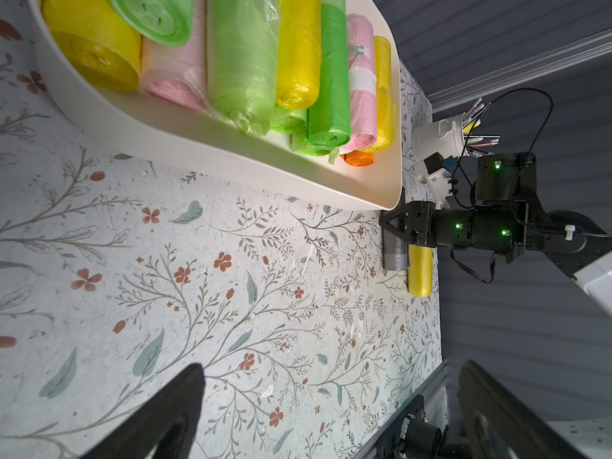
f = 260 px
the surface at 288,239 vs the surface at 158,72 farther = the surface at 288,239
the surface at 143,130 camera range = 14 centimeters
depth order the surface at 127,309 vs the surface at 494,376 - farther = the surface at 494,376
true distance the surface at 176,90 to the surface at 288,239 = 17 centimeters
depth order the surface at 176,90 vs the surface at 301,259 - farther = the surface at 301,259
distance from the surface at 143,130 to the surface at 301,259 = 21 centimeters
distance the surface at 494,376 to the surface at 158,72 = 86 centimeters
